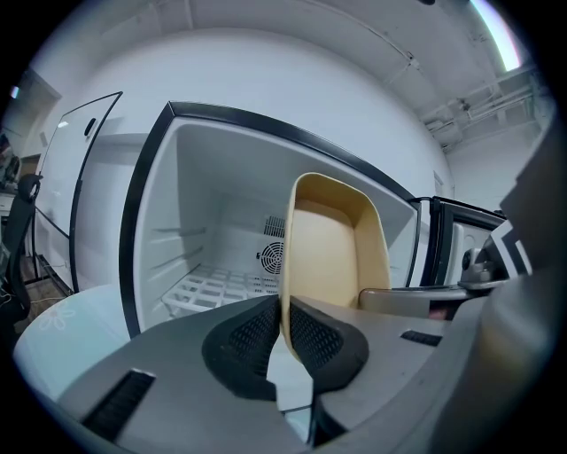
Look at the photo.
Looking at this photo, what's the depth of pixel (213, 249)? Measure in cm. Format: JSON
Answer:
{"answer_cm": 28.9}
Determine the additional camera distance of pixel (366, 183) over pixel (193, 148). Measure in cm. Format: JSON
Answer:
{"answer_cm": 3.3}
At what distance from the camera does pixel (299, 338) appear? Measure in cm. Format: JSON
Answer:
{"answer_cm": 8.0}
Is it the case that pixel (283, 315) lies farther from the camera than pixel (236, 317)? Format: JSON
Answer:
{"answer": true}
Distance of pixel (217, 134) from the lens? Measure in cm. Format: JSON
Answer:
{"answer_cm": 10.6}
Not the pixel distance, the real one: how far is pixel (217, 134) from pixel (213, 249)? Measure in cm. Format: JSON
Answer:
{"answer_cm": 25.2}
